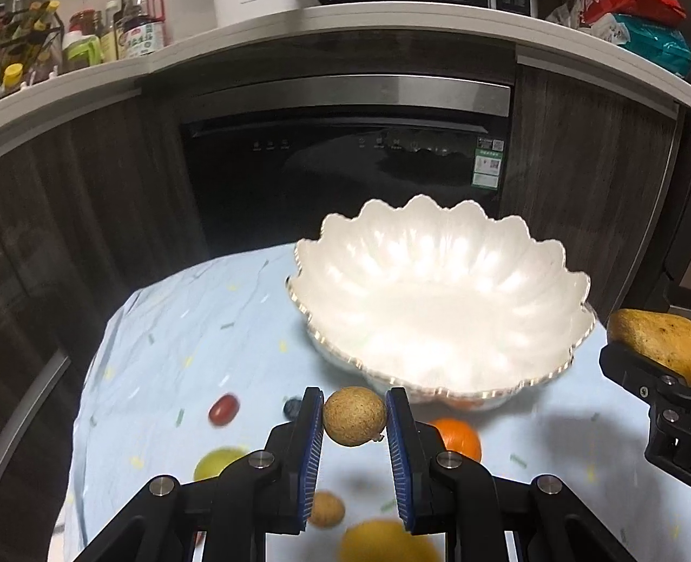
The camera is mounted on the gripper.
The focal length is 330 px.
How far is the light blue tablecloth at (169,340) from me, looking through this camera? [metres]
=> Approximately 0.313 m.
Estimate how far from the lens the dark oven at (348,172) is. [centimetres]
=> The dark oven at (348,172) sits about 54.1 cm away.
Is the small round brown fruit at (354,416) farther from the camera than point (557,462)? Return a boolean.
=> False
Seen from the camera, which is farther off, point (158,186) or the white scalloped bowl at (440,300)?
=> That's point (158,186).
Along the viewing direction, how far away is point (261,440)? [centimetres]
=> Depth: 22.8 cm.
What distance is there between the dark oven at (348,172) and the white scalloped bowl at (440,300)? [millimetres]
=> Somewhere around 300 mm.
